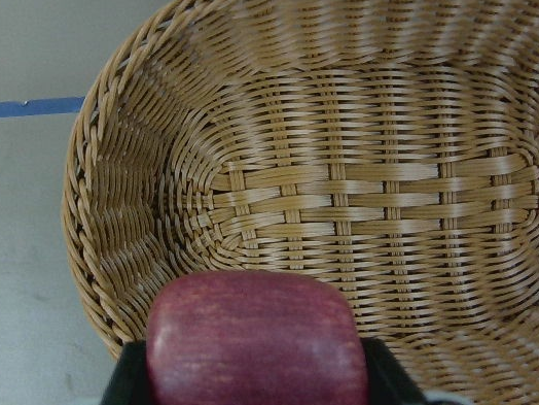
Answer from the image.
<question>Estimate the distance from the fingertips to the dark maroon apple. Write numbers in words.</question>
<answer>Three centimetres</answer>
